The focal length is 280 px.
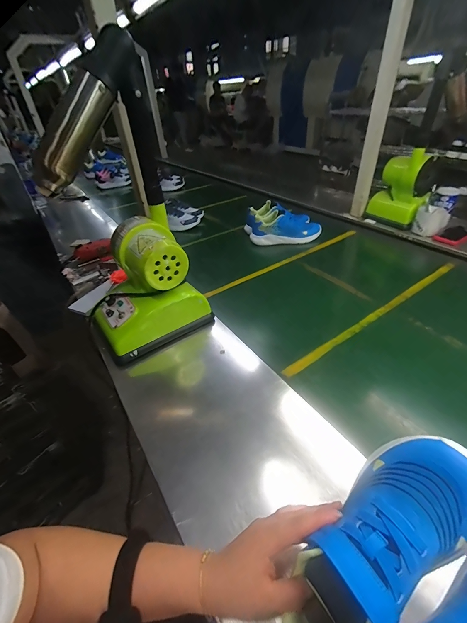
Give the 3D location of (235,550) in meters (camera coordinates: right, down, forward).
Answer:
(0.002, 0.232, 0.276)

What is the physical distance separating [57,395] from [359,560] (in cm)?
158.9

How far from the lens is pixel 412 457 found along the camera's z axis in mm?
254

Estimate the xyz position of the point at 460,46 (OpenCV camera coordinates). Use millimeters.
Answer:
(595, -694, 744)

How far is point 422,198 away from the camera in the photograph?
3.128 feet

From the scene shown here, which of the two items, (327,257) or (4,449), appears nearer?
(4,449)

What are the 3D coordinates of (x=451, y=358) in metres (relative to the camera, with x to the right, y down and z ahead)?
(0.460, 0.100, 0.601)

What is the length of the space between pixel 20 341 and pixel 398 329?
5.207 ft

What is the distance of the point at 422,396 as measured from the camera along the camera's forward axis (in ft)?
1.981

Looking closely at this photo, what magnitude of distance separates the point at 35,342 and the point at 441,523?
1651 mm

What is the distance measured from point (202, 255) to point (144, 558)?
88.1 cm

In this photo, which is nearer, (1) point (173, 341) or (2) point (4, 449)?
(1) point (173, 341)

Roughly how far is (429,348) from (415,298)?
0.411 metres

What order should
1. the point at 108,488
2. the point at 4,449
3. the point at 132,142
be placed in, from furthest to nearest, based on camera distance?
the point at 108,488, the point at 4,449, the point at 132,142

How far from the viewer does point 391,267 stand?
1102 mm

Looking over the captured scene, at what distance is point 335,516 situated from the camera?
26.4 centimetres

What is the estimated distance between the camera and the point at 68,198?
157.6cm

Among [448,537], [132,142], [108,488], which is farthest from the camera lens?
[108,488]

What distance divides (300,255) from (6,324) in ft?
4.446

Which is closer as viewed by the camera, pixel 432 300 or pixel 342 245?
pixel 432 300

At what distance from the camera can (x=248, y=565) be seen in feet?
0.859

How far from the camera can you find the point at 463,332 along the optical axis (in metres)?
0.898

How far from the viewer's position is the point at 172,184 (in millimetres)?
1633
